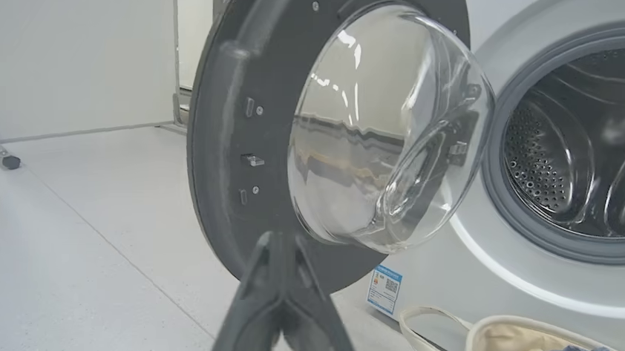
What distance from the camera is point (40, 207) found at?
4.034 ft

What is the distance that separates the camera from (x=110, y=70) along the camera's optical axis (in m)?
1.898

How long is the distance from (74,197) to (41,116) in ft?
2.150

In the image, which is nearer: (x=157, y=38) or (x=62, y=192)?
(x=62, y=192)

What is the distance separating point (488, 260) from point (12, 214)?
1428 mm

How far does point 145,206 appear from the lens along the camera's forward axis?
1.315 m

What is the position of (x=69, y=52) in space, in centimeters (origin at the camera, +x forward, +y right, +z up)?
(171.9, -117.6, 59.9)

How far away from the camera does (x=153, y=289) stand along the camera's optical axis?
88.3 centimetres

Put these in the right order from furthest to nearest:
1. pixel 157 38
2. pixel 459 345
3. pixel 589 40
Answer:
pixel 157 38 > pixel 459 345 > pixel 589 40

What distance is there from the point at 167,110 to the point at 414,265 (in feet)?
6.332

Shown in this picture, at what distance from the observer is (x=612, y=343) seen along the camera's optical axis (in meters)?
0.557

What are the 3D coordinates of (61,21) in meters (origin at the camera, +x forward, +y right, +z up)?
(1.651, -1.168, 0.722)

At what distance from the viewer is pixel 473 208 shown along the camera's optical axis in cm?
67.6

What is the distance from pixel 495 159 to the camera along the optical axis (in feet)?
2.110

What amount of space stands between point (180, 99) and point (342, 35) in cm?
209.2

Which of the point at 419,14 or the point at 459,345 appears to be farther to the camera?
the point at 459,345

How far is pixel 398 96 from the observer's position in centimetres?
38.5
